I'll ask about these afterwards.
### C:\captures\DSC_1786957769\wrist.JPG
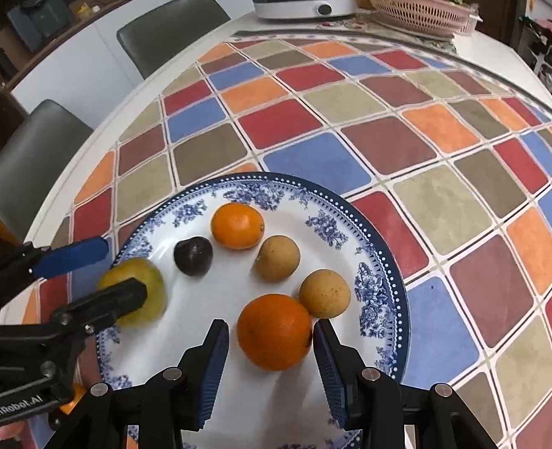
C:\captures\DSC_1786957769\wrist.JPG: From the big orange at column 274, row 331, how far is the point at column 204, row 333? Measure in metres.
0.071 meters

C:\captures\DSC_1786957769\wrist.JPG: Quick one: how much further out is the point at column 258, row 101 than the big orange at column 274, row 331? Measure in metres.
0.169 meters

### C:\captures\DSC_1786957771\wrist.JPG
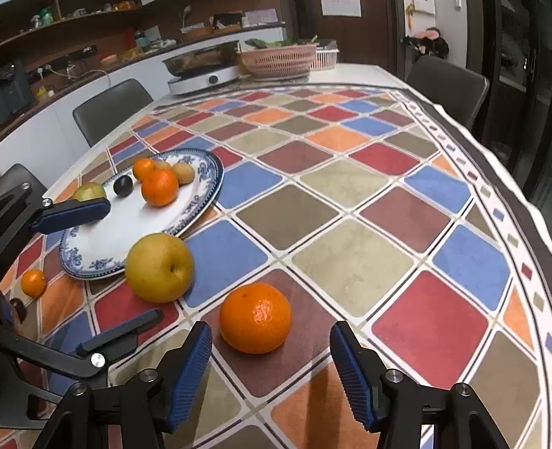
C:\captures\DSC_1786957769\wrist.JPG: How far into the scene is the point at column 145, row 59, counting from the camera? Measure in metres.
0.522 meters

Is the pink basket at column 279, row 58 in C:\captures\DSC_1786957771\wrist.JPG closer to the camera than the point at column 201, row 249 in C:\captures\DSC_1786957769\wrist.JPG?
no

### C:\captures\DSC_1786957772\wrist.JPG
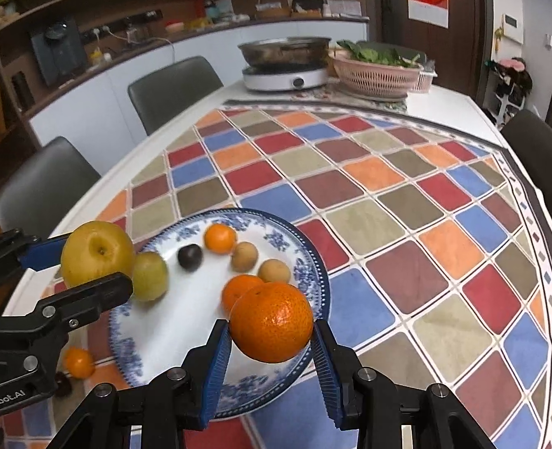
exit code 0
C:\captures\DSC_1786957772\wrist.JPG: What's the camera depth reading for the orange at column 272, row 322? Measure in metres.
0.102 meters

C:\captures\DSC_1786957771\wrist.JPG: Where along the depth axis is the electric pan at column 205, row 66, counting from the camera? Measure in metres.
0.653 meters

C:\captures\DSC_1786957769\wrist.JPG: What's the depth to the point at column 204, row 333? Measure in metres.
0.148 meters

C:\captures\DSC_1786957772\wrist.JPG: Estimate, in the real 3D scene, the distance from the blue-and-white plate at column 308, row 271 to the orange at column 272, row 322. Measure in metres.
0.124 meters

